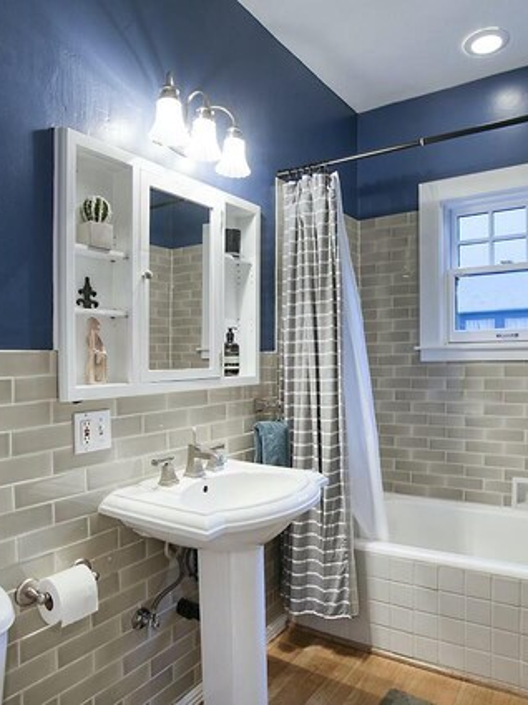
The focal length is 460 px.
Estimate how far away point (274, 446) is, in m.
2.098
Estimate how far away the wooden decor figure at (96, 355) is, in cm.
148.2
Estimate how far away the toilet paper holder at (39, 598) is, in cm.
124.6
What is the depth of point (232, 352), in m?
2.004
